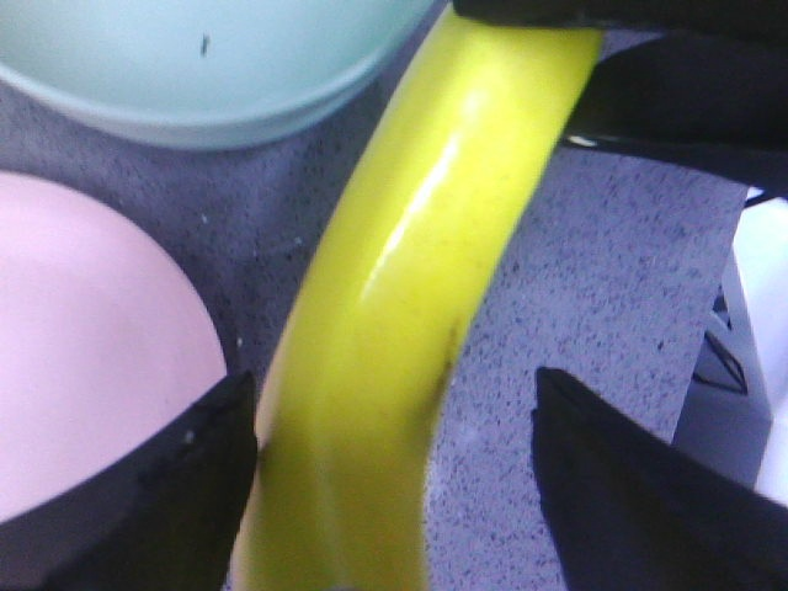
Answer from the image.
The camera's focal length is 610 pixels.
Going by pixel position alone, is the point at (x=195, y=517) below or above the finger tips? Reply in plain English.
In the photo, the point at (x=195, y=517) is below the finger tips.
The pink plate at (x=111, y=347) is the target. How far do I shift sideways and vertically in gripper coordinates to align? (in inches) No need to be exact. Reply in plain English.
In the tool frame, pointing the fingers straight at the pink plate at (x=111, y=347) calls for a shift of 5 inches to the left and 2 inches down.
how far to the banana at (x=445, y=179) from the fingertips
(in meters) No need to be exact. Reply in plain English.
Right now, the banana at (x=445, y=179) is 0.05 meters from the gripper tips.
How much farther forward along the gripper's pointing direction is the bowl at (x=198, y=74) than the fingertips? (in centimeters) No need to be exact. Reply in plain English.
The forward distance from the fingertips along the gripper's axis to the bowl at (x=198, y=74) is 19 centimeters.
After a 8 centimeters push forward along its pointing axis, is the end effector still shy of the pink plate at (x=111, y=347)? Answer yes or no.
Yes.
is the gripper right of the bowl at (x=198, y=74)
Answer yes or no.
Yes.
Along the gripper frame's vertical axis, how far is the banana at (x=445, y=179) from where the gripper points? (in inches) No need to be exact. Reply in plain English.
For the arm to point straight at the banana at (x=445, y=179), its up/down shift in the gripper's own frame is 2 inches up.
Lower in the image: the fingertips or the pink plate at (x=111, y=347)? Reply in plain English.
In the image, the fingertips appear lower than the pink plate at (x=111, y=347).
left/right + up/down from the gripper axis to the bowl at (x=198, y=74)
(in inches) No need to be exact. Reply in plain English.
To center the bowl at (x=198, y=74) on the tool axis, the gripper moves 3 inches to the left and 2 inches up.
